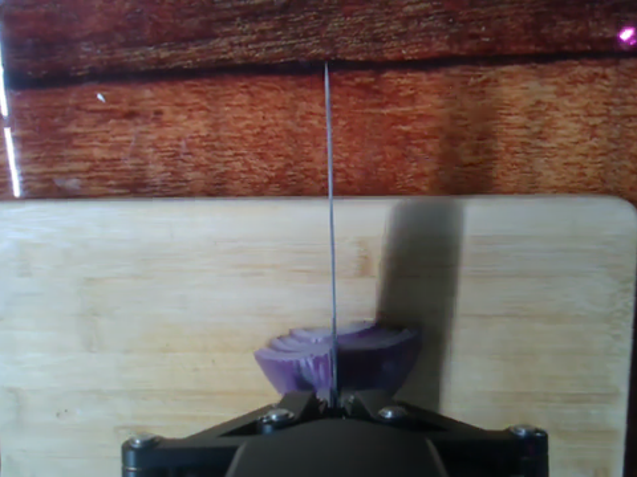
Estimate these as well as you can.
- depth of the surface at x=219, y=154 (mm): 313
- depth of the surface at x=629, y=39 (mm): 282
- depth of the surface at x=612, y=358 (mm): 292
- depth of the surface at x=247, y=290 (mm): 305
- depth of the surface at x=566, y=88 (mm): 289
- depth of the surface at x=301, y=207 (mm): 297
